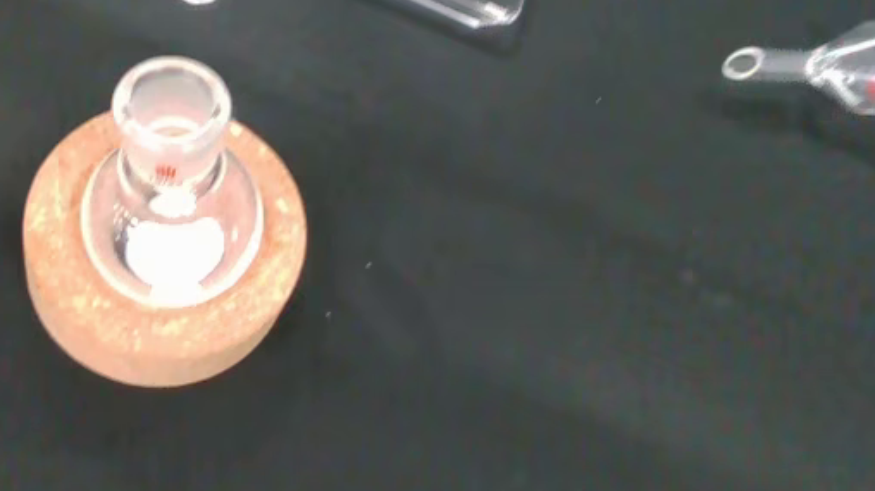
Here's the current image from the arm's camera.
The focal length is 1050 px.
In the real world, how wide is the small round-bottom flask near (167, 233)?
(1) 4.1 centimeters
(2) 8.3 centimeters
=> 2
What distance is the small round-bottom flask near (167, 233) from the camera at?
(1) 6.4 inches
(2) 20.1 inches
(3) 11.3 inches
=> 3
